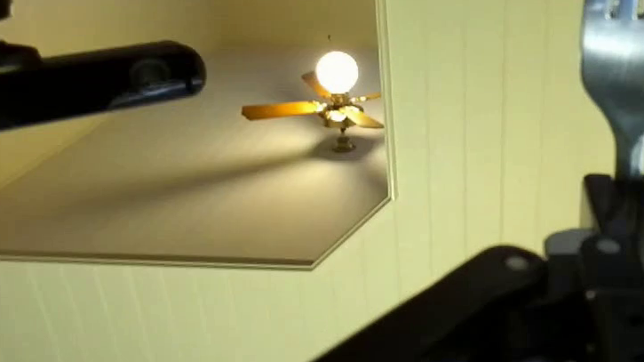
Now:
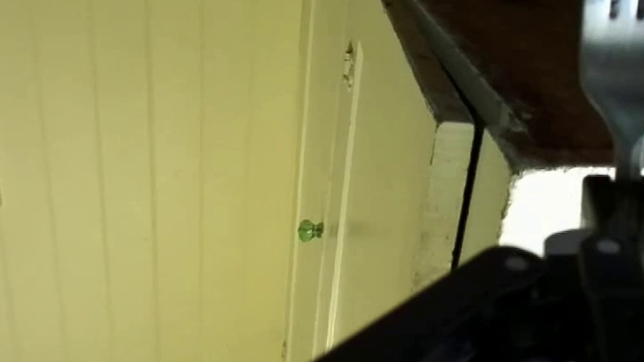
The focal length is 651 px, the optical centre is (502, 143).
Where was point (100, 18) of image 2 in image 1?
[471, 49]
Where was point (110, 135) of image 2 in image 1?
[473, 145]
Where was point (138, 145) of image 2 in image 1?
[492, 153]
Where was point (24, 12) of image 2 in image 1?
[420, 48]
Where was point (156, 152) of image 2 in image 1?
[506, 159]
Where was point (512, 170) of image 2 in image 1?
out of view
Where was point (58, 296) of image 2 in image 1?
[430, 275]
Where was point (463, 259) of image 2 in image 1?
out of view
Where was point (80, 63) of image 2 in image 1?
[455, 86]
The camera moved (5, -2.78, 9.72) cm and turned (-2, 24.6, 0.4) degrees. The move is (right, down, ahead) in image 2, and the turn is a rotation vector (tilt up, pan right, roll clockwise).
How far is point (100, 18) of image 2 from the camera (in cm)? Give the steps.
In image 1: (471, 49)
Lens distortion: small
Without the rotation = (471, 49) rotated by (2, -24.6, -0.4) degrees = (163, 13)
Parallax in x = 163 - 100 = 63 px
Pixels from centre = 163 - 502 = -339 px
Depth = (focal length * move right - pixels from centre * move ahead) / parallax = (651 * 5 - (-339) * 9.72) / 63 = (3255 - (-3295.08)) / 63 = 6550.08 / 63 = 104.0 cm
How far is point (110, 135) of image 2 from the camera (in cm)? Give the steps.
In image 1: (473, 145)
Lens distortion: small
Without the rotation = (473, 145) rotated by (2, -24.6, -0.4) degrees = (168, 122)
Parallax in x = 168 - 110 = 58 px
Pixels from centre = 168 - 502 = -334 px
Depth = (focal length * move right - pixels from centre * move ahead) / parallax = (651 * 5 - (-334) * 9.72) / 58 = (3255 - (-3246.48)) / 58 = 6501.48 / 58 = 112.1 cm
